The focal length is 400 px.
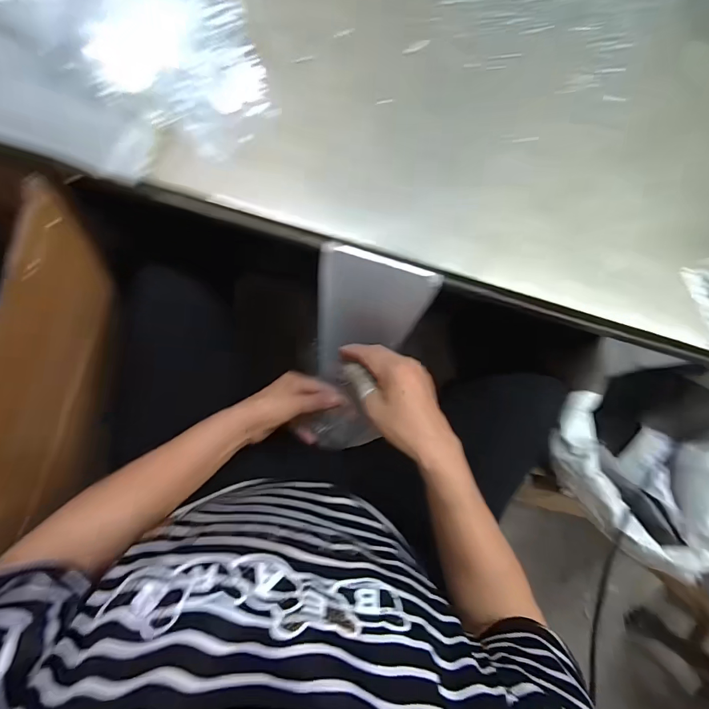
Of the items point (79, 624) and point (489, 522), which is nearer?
point (79, 624)

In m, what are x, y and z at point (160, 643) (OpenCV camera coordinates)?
(-0.103, 0.154, 0.214)

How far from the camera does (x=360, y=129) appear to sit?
43.6 centimetres

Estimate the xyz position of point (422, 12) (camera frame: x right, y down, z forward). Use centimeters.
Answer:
(7.4, -37.2, 43.7)

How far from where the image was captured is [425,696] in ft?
0.734

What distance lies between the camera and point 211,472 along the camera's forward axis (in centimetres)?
43.4

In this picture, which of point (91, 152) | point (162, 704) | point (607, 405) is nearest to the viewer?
point (162, 704)

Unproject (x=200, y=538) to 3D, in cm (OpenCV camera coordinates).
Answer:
(-11.1, 13.3, 29.0)

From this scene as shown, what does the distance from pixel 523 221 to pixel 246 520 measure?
415 millimetres

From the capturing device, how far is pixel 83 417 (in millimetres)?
521

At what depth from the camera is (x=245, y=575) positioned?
0.860ft

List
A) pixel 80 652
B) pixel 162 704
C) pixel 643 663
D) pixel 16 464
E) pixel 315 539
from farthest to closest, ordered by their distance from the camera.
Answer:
1. pixel 643 663
2. pixel 16 464
3. pixel 315 539
4. pixel 80 652
5. pixel 162 704

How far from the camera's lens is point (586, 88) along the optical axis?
415 mm

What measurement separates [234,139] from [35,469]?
16.81 inches

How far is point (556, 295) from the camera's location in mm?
437

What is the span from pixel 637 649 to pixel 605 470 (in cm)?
106.9

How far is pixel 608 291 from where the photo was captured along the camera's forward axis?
17.02 inches

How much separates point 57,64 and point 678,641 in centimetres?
174.6

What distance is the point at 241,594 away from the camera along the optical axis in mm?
250

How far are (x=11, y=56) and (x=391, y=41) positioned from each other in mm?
364

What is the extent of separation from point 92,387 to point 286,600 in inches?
16.62

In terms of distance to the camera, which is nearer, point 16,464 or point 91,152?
point 91,152

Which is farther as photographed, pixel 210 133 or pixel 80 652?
pixel 210 133
